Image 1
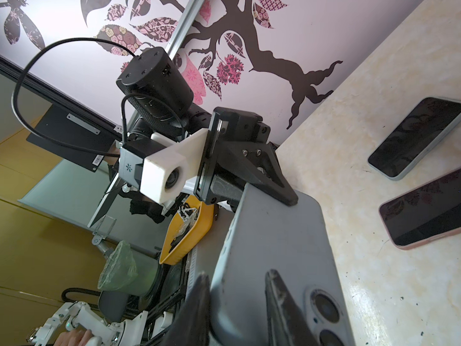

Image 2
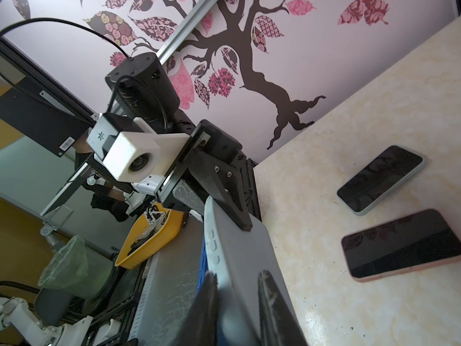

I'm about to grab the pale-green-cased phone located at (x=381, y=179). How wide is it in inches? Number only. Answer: 2.8
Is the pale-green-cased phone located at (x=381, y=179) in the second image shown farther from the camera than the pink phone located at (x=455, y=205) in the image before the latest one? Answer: yep
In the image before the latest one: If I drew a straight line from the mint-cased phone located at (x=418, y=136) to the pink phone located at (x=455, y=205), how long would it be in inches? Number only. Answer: 5.0
